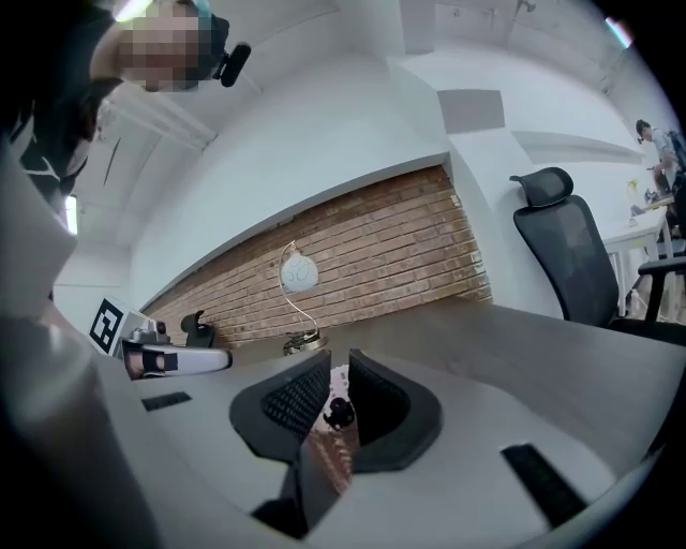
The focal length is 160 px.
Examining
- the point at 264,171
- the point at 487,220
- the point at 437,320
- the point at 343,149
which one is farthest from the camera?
the point at 264,171

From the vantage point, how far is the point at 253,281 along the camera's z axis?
102.9 centimetres

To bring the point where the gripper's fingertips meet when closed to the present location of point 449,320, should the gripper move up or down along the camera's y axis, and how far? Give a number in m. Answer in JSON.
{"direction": "down", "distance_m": 0.093}

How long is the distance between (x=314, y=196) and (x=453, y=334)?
82.7cm

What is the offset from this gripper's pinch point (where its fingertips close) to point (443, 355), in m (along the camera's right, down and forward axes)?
(0.199, 0.109, 0.153)

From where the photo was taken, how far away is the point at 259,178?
2.982 feet

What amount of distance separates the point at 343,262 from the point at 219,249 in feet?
3.029

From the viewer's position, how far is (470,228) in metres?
0.695

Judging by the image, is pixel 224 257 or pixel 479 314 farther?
pixel 224 257

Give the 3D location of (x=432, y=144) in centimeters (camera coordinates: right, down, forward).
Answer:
(45.8, -64.7, 63.9)

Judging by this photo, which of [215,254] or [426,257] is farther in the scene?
[215,254]

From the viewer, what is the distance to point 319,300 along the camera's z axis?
884 mm

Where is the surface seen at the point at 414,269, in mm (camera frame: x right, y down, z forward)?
(353, -6, 761)

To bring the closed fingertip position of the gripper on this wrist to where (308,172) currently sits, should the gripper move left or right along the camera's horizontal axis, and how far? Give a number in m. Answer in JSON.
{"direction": "left", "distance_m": 0.185}

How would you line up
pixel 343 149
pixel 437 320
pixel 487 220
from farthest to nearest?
pixel 343 149
pixel 487 220
pixel 437 320

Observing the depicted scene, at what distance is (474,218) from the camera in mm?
644

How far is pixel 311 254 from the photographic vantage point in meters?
0.920

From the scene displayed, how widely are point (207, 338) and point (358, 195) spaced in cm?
141.1

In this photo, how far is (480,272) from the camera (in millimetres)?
668

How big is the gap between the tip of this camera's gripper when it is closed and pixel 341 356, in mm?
365

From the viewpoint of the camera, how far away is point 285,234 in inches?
38.59

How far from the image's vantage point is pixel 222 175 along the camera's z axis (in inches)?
41.32

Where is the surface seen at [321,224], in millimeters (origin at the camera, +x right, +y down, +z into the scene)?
(-126, -269, 917)

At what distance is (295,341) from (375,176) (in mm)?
837

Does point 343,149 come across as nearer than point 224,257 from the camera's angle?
Yes

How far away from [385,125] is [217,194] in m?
1.306

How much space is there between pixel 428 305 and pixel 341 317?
1.444ft
